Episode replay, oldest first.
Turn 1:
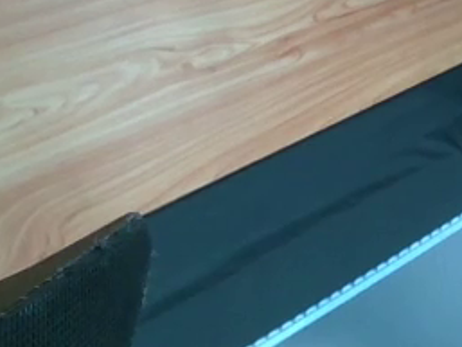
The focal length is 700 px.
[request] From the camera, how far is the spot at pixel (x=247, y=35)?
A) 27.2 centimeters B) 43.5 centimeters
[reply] B) 43.5 centimeters
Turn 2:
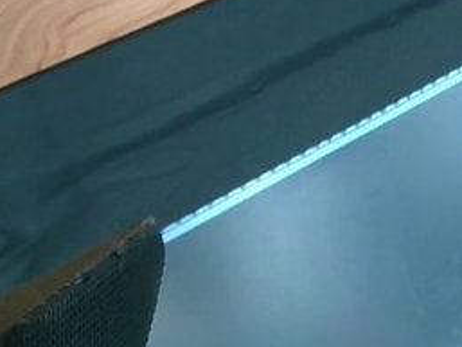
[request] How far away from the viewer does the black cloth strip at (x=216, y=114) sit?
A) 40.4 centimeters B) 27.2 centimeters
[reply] A) 40.4 centimeters
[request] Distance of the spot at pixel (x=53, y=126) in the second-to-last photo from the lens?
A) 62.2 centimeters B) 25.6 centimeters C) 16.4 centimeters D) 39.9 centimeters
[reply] D) 39.9 centimeters
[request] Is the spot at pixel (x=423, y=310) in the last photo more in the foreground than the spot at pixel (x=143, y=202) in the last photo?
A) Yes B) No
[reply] B) No
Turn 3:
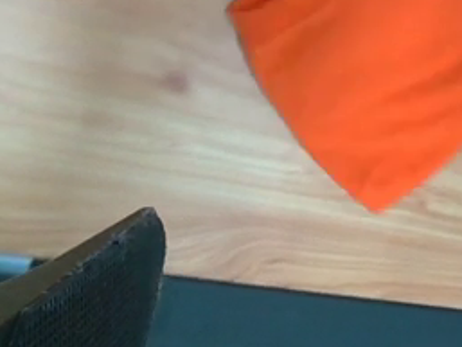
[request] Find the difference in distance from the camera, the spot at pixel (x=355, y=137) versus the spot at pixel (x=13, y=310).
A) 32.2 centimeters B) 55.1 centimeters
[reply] A) 32.2 centimeters
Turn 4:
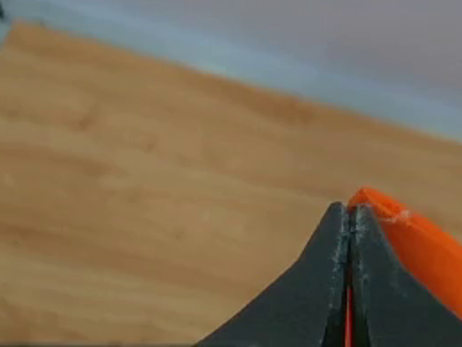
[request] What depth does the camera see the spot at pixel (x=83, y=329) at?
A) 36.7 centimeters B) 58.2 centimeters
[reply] B) 58.2 centimeters
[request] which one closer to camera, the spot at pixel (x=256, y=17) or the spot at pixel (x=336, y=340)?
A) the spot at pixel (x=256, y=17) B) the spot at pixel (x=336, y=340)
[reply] B) the spot at pixel (x=336, y=340)
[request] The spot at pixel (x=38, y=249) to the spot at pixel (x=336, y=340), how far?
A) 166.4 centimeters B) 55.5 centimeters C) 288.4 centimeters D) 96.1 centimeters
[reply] B) 55.5 centimeters
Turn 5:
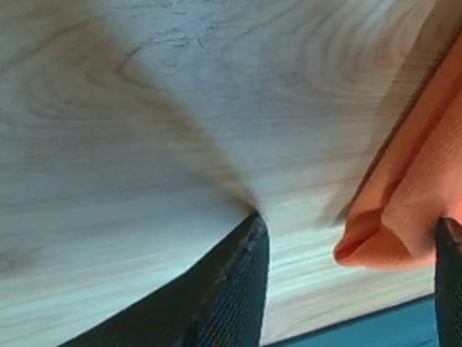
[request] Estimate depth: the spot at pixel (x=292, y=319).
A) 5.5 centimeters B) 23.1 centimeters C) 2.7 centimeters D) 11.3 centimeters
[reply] B) 23.1 centimeters
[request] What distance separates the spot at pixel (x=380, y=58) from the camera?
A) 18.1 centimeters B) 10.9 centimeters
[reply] B) 10.9 centimeters
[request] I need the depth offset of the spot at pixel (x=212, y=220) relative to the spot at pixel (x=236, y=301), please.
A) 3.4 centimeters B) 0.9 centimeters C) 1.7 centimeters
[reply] A) 3.4 centimeters
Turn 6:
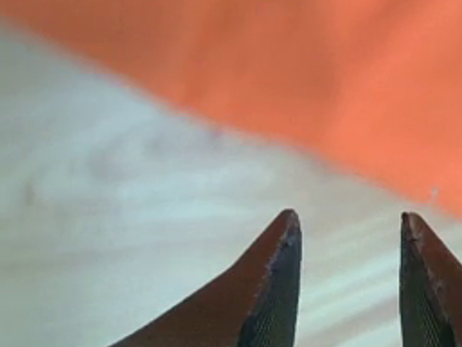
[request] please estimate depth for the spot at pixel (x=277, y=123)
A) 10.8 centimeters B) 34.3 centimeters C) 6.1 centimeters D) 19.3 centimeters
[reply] D) 19.3 centimeters
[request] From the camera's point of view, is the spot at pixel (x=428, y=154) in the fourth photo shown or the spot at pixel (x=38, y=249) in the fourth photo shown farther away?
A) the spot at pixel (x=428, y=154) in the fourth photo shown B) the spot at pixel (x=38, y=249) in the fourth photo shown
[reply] A) the spot at pixel (x=428, y=154) in the fourth photo shown
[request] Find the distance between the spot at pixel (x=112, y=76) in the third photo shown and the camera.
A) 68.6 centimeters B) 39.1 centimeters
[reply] B) 39.1 centimeters
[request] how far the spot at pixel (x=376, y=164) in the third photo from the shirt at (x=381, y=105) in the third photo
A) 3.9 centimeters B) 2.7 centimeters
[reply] A) 3.9 centimeters
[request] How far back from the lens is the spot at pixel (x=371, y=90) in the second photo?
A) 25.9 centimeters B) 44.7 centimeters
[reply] B) 44.7 centimeters
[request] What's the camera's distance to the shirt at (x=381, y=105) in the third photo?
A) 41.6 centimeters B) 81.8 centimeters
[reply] A) 41.6 centimeters
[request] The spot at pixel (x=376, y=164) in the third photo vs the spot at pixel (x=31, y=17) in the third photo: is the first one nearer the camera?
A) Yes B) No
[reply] B) No
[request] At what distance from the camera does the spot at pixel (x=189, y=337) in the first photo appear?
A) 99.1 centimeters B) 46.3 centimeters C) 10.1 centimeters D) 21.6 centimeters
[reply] B) 46.3 centimeters
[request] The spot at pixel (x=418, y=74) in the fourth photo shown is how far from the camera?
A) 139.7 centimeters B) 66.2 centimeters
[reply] B) 66.2 centimeters
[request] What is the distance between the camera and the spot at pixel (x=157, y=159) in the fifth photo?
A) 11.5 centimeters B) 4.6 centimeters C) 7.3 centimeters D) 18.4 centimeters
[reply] A) 11.5 centimeters
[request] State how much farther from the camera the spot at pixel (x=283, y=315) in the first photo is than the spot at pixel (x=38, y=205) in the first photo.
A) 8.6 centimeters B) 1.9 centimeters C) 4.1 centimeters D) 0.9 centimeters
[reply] A) 8.6 centimeters
